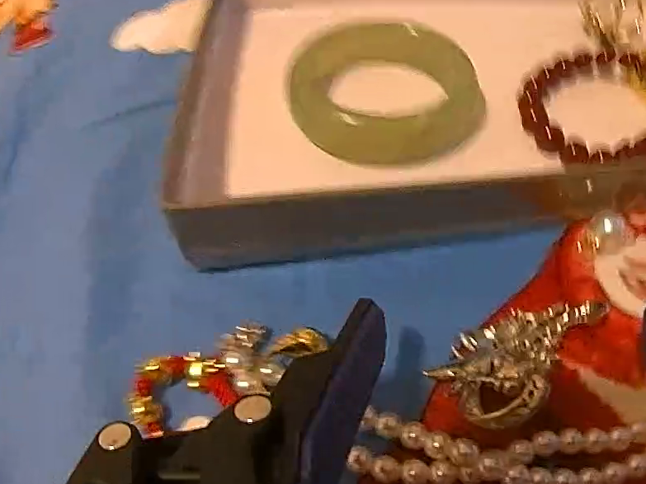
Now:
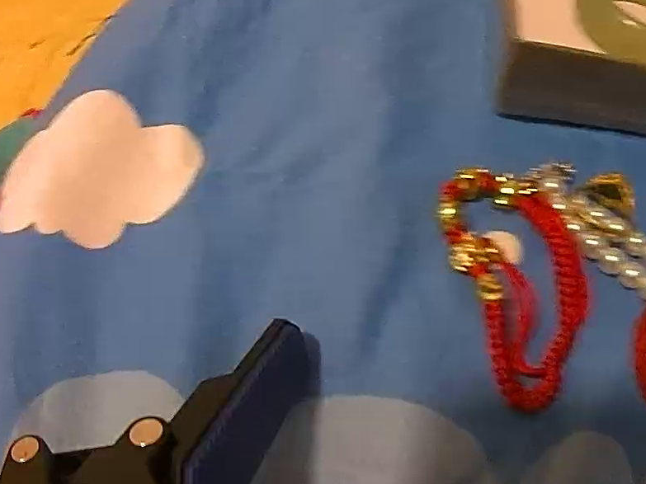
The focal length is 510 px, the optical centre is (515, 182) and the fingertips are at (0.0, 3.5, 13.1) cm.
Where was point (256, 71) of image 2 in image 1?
out of view
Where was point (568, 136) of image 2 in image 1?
[271, 279]
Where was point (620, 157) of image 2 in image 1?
[328, 294]
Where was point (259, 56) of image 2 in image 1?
out of view
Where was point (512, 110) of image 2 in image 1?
[207, 264]
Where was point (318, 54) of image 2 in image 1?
[40, 235]
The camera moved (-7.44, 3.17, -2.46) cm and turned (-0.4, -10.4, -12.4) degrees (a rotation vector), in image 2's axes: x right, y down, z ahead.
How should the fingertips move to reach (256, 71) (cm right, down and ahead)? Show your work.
Same point in image 1: out of view, so can't triangulate
Estimated depth ≈ 16.7 cm
Right of the camera ≈ -9.5 cm
Down from the camera ≈ -4.1 cm
Offset = (right, down, depth) − fingertips = (-9.5, -4.1, 16.7) − (0.0, 3.5, 13.1) = (-9.5, -7.6, 3.6) cm
Between the fingers? no
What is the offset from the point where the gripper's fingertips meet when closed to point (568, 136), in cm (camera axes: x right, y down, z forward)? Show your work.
Same point in image 1: (271, 279)
Lens distortion: too large to triangulate
Estimated depth ≈ 18.3 cm
Right of the camera = (x − centre x) × depth / focal length = (568 − 515) × 18.3 / 510 = 1.9 cm
Down from the camera = (y − centre y) × depth / focal length = (136 − 182) × 18.3 / 510 = -1.7 cm
Offset = (right, down, depth) − fingertips = (1.9, -1.7, 18.3) − (0.0, 3.5, 13.1) = (1.9, -5.2, 5.2) cm
Between the fingers? no
